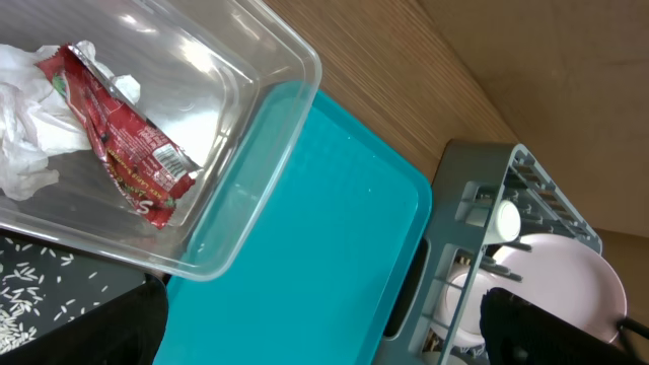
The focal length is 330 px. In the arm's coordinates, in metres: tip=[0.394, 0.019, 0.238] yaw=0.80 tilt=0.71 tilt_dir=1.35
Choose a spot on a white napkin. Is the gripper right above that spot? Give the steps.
White napkin: pixel (42, 130)
Where the gripper would land: (169, 200)
Offset right in the picture: about -0.078 m
Offset up in the picture: about 0.054 m
Picture right, in the arm's axes = (cos(yaw), sin(yaw)) = (cos(0.80), sin(0.80)) = (0.697, 0.717)
Picture up, in the arm's axes = (-sin(yaw), cos(yaw)) = (-0.717, 0.697)
Move = offset right * picture right + offset up * picture up = -0.078 * (0.697, 0.717) + 0.054 * (-0.717, 0.697) = (-0.093, -0.018) m
New position = tip + move = (0.394, 0.019) + (-0.093, -0.018) = (0.301, 0.001) m
Length of the move = sqrt((-0.093)^2 + (-0.018)^2) = 0.095 m
Lined up (within 0.02 m)? 0.095 >= 0.02, so no
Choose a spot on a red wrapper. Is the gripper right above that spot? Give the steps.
Red wrapper: pixel (145, 160)
Where the gripper would land: (169, 200)
Offset right in the picture: about -0.016 m
Offset up in the picture: about 0.033 m
Picture right, in the arm's axes = (cos(yaw), sin(yaw)) = (cos(0.80), sin(0.80)) = (0.697, 0.717)
Picture up, in the arm's axes = (-sin(yaw), cos(yaw)) = (-0.717, 0.697)
Move = offset right * picture right + offset up * picture up = -0.016 * (0.697, 0.717) + 0.033 * (-0.717, 0.697) = (-0.035, 0.012) m
New position = tip + move = (0.394, 0.019) + (-0.035, 0.012) = (0.359, 0.031) m
Length of the move = sqrt((-0.035)^2 + 0.012^2) = 0.037 m
Lined up (within 0.02 m)? 0.037 >= 0.02, so no
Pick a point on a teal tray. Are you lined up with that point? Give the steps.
Teal tray: pixel (296, 307)
Where the gripper would land: (169, 200)
Offset right in the picture: about 0.136 m
Offset up in the picture: about -0.143 m
Picture right, in the arm's axes = (cos(yaw), sin(yaw)) = (cos(0.80), sin(0.80)) = (0.697, 0.717)
Picture up, in the arm's axes = (-sin(yaw), cos(yaw)) = (-0.717, 0.697)
Move = offset right * picture right + offset up * picture up = 0.136 * (0.697, 0.717) + (-0.143) * (-0.717, 0.697) = (0.197, -0.002) m
New position = tip + move = (0.394, 0.019) + (0.197, -0.002) = (0.591, 0.017) m
Length of the move = sqrt(0.197^2 + (-0.002)^2) = 0.197 m
Lined up (within 0.02 m)? 0.197 >= 0.02, so no
